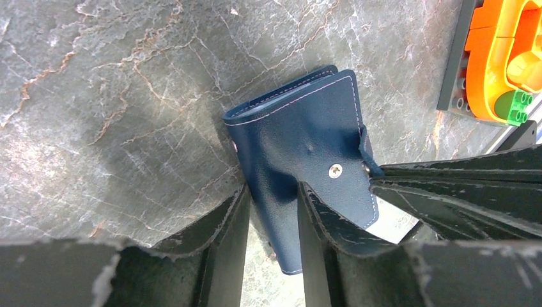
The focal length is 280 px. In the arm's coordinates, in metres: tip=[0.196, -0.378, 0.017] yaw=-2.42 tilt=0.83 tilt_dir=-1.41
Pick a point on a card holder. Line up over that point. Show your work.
Card holder: at (300, 146)
Going straight down, the gripper lands at: (271, 188)
Offset right in the image ≈ 0.013 m
Offset up in the image ≈ 0.023 m
Image right, in the arm's axes = (cos(yaw), sin(yaw)) = (cos(-2.42), sin(-2.42)) = (-0.751, -0.661)
Image up, in the arm's axes = (-sin(yaw), cos(yaw)) = (0.661, -0.751)
Move = offset right × image right + offset up × image up = 0.013 × (-0.751, -0.661) + 0.023 × (0.661, -0.751) = (0.005, -0.026) m
Goal = tip + move = (0.196, -0.378) + (0.005, -0.026) = (0.201, -0.404) m
Length of the move = √(0.005² + (-0.026)²) = 0.026 m
Lined up to begin with (within 0.02 m)? 0.026 ≥ 0.02, so no
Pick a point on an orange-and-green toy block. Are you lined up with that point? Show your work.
Orange-and-green toy block: at (498, 64)
Going straight down, the gripper lands at: (271, 188)
Offset right in the image ≈ 0.197 m
Offset up in the image ≈ 0.073 m
Image right, in the arm's axes = (cos(yaw), sin(yaw)) = (cos(-2.42), sin(-2.42)) = (-0.751, -0.661)
Image up, in the arm's axes = (-sin(yaw), cos(yaw)) = (0.661, -0.751)
Move = offset right × image right + offset up × image up = 0.197 × (-0.751, -0.661) + 0.073 × (0.661, -0.751) = (-0.100, -0.185) m
Goal = tip + move = (0.196, -0.378) + (-0.100, -0.185) = (0.096, -0.563) m
Length of the move = √((-0.100)² + (-0.185)²) = 0.210 m
Lined up (within 0.02 m)? 0.210 ≥ 0.02, so no
